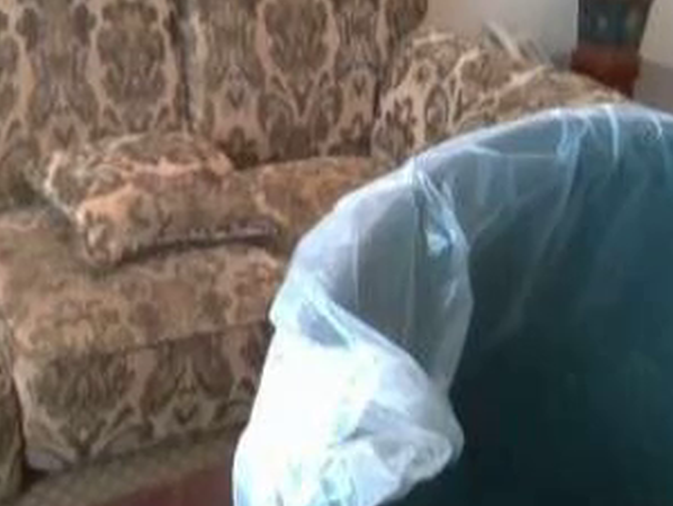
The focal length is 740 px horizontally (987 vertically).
(1) the depth at point (527, 293)?
Solution: roughly 26.4 cm
(2) Now determine: point (397, 437) or point (354, 48), which is farther from the camera?
Solution: point (354, 48)
(3) Camera distance of point (608, 369)?
Solution: roughly 27.8 cm
(4) Camera distance of point (106, 88)?
Solution: roughly 167.8 cm
(5) Estimate how far point (140, 349) lies from point (354, 48) in the physical scene.
Solution: roughly 104.3 cm
(6) How far are point (608, 369) and point (419, 286) from each other?
Solution: roughly 8.8 cm
(7) how far apart point (527, 293) and point (397, 437)
Solution: roughly 9.1 cm
